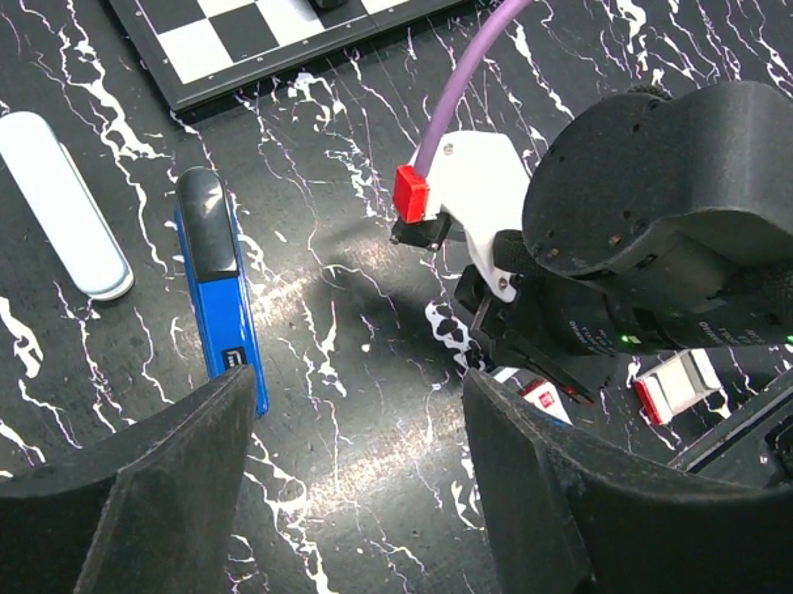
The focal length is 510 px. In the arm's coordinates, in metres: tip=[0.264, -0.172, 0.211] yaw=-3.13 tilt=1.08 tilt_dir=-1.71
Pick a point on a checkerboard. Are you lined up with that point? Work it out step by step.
Checkerboard: pixel (204, 49)
Spot straight below the gripper: (279, 398)
Offset right in the picture ≈ -0.060 m
Offset up in the picture ≈ 0.224 m
Picture right, in the arm's axes = (cos(yaw), sin(yaw)) = (cos(-3.13), sin(-3.13)) = (-1.000, -0.012)
Picture up, in the arm's axes = (-sin(yaw), cos(yaw)) = (0.012, -1.000)
Move = offset right × picture right + offset up × picture up = -0.060 × (-1.000, -0.012) + 0.224 × (0.012, -1.000) = (0.063, -0.223) m
Target = tip + move = (0.264, -0.172) + (0.063, -0.223) = (0.327, -0.395) m
Length of the move = √(0.063² + (-0.223)²) = 0.232 m
Lined up (within 0.02 m)? 0.232 ≥ 0.02, so no
